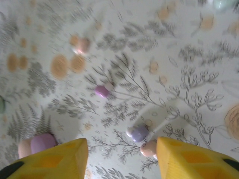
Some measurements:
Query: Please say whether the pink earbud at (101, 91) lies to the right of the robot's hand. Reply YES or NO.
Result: NO.
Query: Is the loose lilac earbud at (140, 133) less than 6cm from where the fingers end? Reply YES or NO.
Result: NO.
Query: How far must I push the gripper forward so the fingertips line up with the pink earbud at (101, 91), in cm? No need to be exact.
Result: 10
